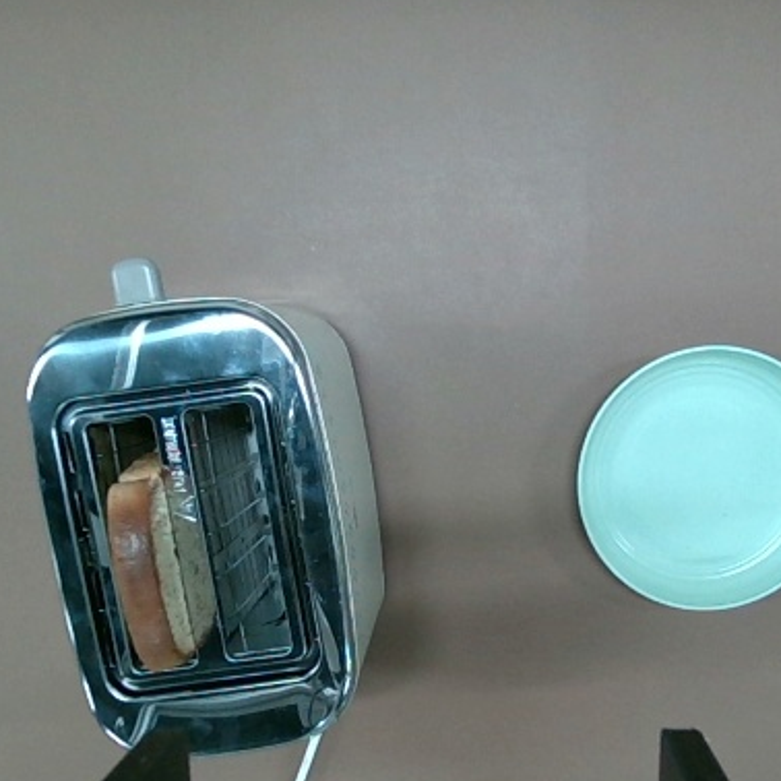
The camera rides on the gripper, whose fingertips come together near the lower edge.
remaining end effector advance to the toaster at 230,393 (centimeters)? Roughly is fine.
Around 25 cm
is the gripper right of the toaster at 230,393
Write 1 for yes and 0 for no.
1
